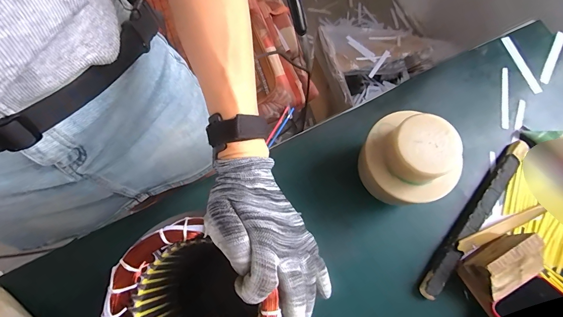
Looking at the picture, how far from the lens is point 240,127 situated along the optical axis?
10.84 inches

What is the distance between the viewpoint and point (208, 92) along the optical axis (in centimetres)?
29.0

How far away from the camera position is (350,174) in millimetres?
442

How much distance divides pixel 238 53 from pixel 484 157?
1.315ft

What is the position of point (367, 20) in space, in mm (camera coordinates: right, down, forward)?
(379, -610, 1356)

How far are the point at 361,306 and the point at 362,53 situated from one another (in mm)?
764

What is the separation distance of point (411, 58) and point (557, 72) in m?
0.467

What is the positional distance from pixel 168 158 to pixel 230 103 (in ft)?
0.857

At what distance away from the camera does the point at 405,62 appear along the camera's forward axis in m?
0.970

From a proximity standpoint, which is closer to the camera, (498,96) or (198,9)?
(198,9)

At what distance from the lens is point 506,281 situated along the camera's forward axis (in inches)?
14.53

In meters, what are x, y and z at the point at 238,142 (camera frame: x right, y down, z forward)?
(-0.039, -0.015, 0.282)

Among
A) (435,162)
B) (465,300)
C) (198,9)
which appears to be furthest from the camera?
(465,300)

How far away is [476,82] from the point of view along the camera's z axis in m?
0.502

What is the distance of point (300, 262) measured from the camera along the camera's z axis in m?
0.258

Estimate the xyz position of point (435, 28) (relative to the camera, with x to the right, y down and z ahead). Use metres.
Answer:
(0.646, -0.544, 1.293)

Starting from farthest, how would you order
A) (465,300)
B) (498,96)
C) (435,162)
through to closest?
(498,96)
(465,300)
(435,162)

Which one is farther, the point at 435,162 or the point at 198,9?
the point at 435,162

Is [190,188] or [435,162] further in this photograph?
[190,188]

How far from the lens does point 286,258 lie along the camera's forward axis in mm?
244

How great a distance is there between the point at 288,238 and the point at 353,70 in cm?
76.6

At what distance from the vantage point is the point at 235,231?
23.7 cm

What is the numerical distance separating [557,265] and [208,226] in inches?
18.56
